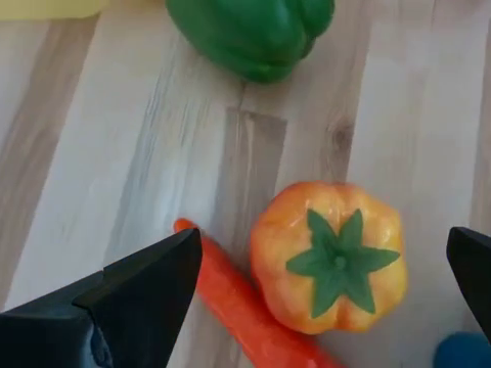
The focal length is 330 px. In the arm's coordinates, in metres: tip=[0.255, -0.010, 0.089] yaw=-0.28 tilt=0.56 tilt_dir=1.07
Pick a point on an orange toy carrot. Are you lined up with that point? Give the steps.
Orange toy carrot: pixel (246, 306)
Going straight down, the gripper lands at: (308, 247)
Offset right in the image: about -0.026 m
Offset up in the image: about -0.028 m
Image right, in the arm's axes = (cos(yaw), sin(yaw)) = (cos(-0.28), sin(-0.28)) = (0.961, -0.276)
Image up, in the arm's axes = (-sin(yaw), cos(yaw)) = (0.276, 0.961)
Move = offset right * image right + offset up * image up = -0.026 * (0.961, -0.276) + (-0.028) * (0.276, 0.961) = (-0.033, -0.020) m
Target = tip + move = (0.255, -0.010) + (-0.033, -0.020) = (0.222, -0.030) m
Distance to move = sqrt((-0.033)^2 + (-0.020)^2) = 0.039 m
Lined up (within 0.02 m)? 0.039 >= 0.02, so no
